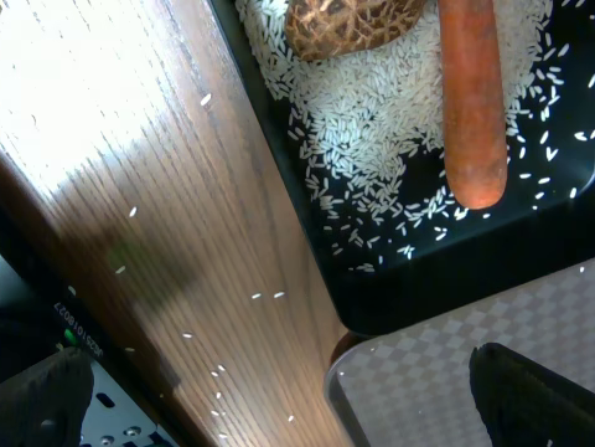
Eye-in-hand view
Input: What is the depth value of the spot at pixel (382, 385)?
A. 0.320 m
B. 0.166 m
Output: A.
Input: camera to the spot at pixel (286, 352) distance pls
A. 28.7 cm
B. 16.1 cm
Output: A.
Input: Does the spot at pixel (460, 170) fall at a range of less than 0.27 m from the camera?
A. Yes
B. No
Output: A.
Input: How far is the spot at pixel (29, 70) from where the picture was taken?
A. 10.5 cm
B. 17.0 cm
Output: B.
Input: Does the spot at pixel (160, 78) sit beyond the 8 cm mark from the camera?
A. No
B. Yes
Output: B.
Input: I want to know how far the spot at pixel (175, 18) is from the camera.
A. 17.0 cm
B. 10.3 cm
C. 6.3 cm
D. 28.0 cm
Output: A.
